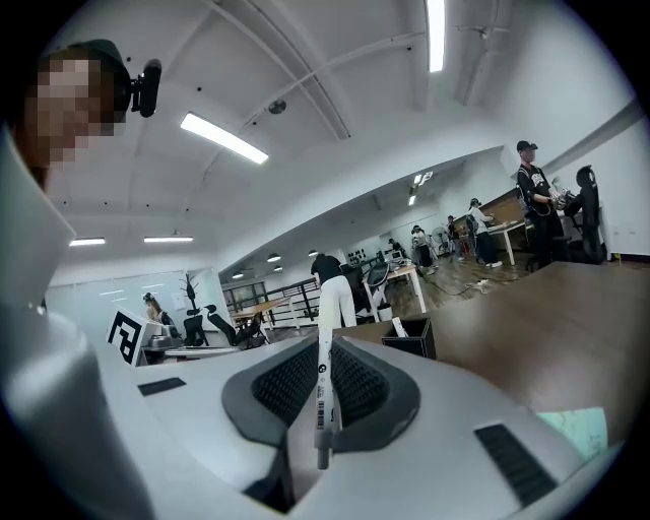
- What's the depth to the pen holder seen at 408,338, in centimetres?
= 25.3
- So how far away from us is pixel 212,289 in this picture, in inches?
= 165.8
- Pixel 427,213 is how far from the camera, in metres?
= 4.624
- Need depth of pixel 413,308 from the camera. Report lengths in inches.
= 89.3
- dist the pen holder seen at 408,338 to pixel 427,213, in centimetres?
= 576.0
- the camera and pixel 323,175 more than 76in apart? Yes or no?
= yes
